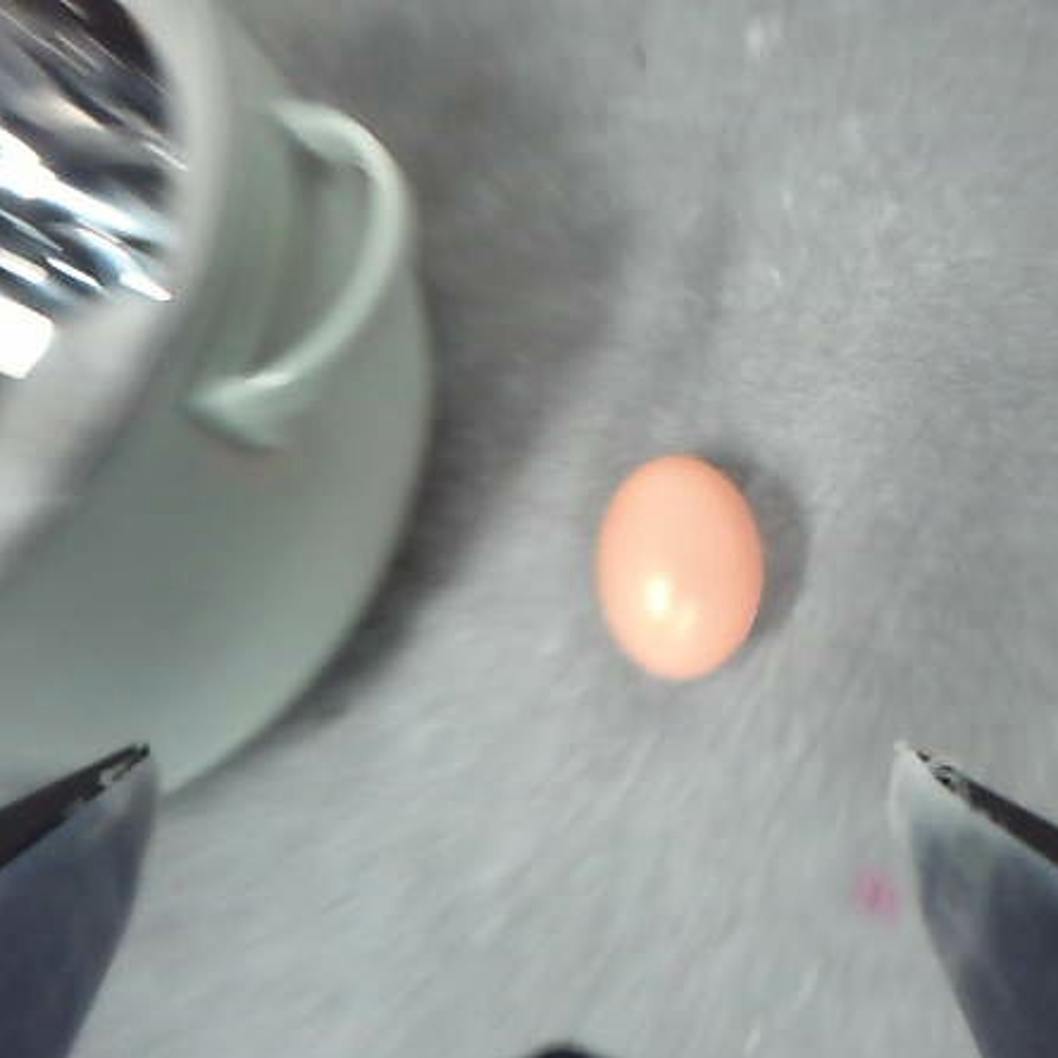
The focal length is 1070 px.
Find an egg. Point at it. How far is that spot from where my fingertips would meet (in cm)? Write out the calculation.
Where the fingertips would meet: pixel (549, 775), depth ~ 13.4 cm
Egg: pixel (682, 549), depth ~ 27.0 cm
Ahead = object depth - fingertip depth = 27.0 - 13.4 = 13.6 cm
Right of the fingertips ~ 3.3 cm
Down from the fingertips ~ -3.1 cm
Total distance = sqrt(ahead**2 + right**2 + down**2) = sqrt(13.6**2 + 3.3**2 + (-3.1)**2) = 14.3 cm
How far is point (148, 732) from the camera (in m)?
0.259
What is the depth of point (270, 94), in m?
0.248
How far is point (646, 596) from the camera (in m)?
0.272
